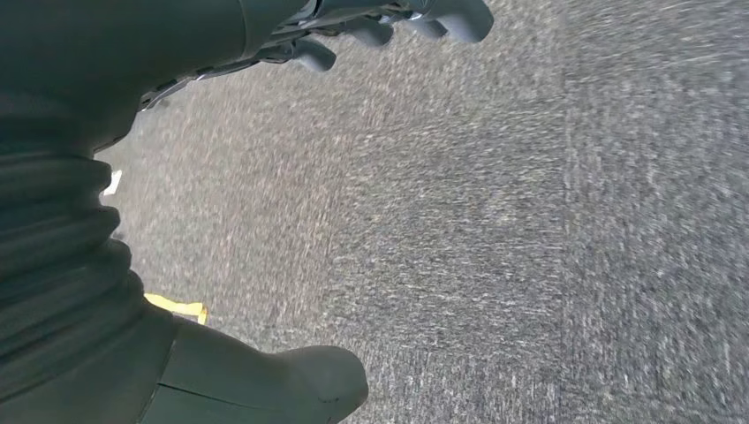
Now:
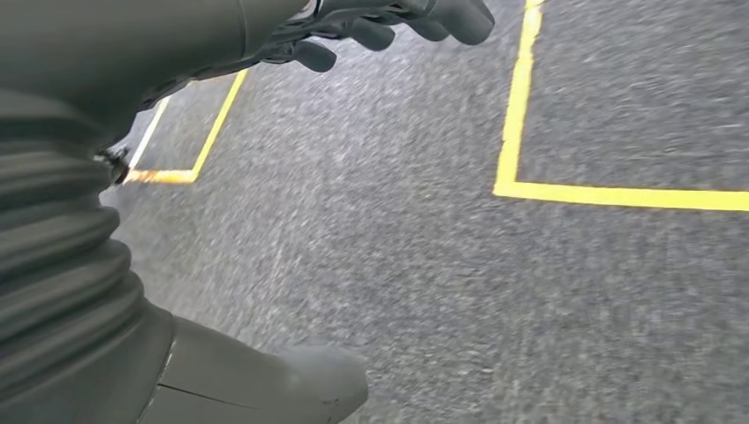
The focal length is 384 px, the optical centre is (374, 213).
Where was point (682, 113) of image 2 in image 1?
out of view
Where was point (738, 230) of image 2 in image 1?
out of view
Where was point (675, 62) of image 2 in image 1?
out of view
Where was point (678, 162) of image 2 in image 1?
out of view
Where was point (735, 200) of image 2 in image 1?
out of view
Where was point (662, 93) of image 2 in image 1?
out of view
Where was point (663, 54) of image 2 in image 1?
out of view
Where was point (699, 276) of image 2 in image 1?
out of view
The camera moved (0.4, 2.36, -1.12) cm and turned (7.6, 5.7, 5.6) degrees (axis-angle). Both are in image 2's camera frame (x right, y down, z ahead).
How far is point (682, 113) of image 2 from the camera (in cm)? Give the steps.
Same point in image 1: out of view, so can't triangulate
Depth by eye ≈ 17.6 cm
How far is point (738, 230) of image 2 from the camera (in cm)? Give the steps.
Same point in image 1: out of view, so can't triangulate
Depth by eye ≈ 15.2 cm
